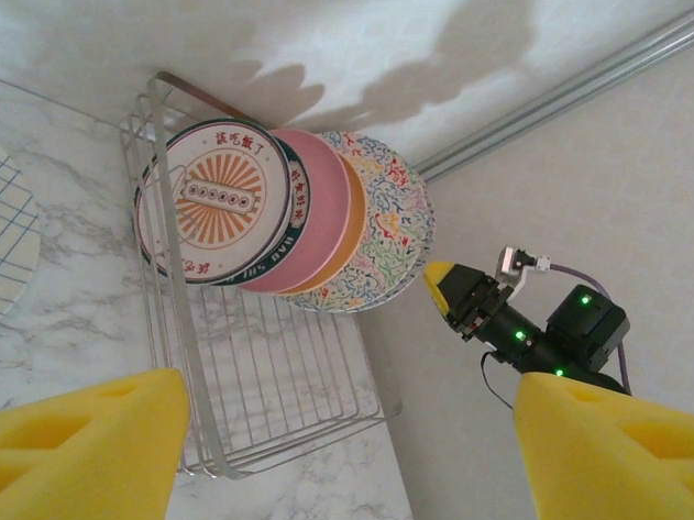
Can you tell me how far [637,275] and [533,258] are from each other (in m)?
0.208

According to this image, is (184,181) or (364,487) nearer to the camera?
(184,181)

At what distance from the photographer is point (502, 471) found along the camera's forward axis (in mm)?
676

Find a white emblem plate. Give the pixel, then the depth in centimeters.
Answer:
(217, 196), 45.0 centimeters

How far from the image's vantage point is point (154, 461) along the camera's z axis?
0.082 metres

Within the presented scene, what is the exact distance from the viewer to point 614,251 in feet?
2.076

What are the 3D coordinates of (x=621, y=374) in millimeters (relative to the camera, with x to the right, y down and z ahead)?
(377, 157, 584)

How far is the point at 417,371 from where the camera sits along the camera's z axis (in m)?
0.775

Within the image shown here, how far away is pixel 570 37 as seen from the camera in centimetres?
57.5

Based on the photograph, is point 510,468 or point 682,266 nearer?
point 682,266

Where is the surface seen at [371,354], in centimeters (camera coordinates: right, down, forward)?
(4.6, 18.1, 82.6)

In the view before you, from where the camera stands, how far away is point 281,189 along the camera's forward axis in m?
0.428

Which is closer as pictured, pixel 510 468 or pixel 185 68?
pixel 185 68

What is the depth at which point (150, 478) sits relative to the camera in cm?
8.0

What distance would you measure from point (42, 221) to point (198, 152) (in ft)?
0.532

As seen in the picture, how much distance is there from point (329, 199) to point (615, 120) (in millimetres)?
494

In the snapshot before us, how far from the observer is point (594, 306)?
46.9cm

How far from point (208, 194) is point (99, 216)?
11.3 centimetres
